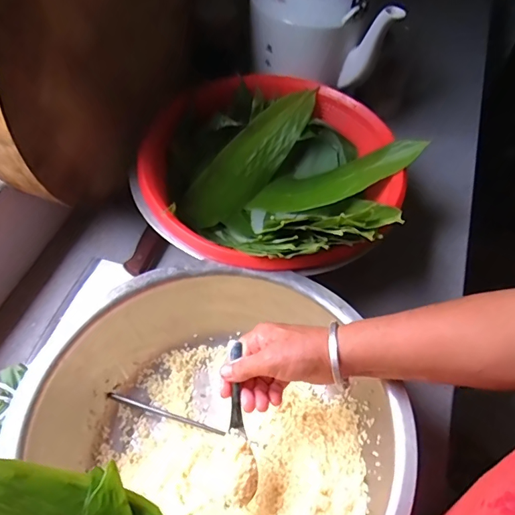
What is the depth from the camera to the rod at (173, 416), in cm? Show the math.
Edge pixels: (107, 394), (225, 434)
Actual size across the line of sight ≈ 14.1 cm
Size in pixels = √((225 − 107)² + (434 − 394)²) = 125 px
Focal length ≈ 450 px
Depth = focal length × actual size / size in pixels = 450 × 14.1 / 125 = 50.8 cm
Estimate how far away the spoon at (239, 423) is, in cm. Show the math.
Edge pixels: (230, 346), (249, 501)
Actual size across the line of sight ≈ 14.5 cm
Size in pixels = √((249 − 230)² + (501 − 346)²) = 156 px
Depth = focal length × actual size / size in pixels = 450 × 14.5 / 156 = 41.8 cm
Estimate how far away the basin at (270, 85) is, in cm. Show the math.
Edge pixels: (135, 171), (406, 171)
Actual size across the line of sight ≈ 36.5 cm
Size in pixels = 406 − 135 = 271 px
Depth = focal length × actual size / size in pixels = 450 × 36.5 / 271 = 60.6 cm
